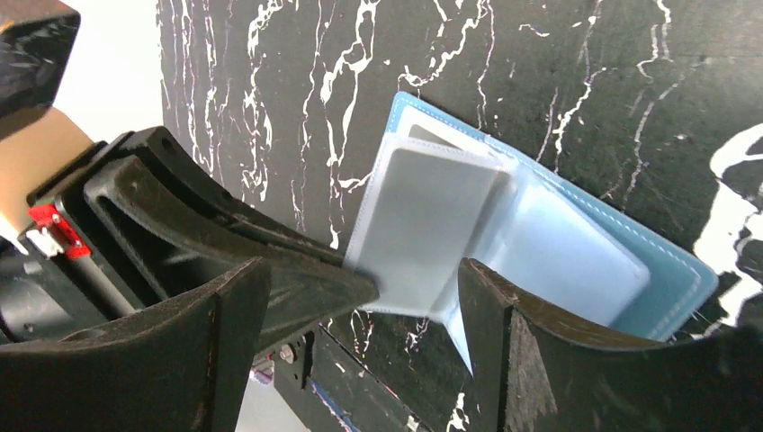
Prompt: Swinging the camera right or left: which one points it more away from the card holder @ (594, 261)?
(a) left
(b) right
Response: a

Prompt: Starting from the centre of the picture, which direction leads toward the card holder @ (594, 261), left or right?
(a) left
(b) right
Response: b

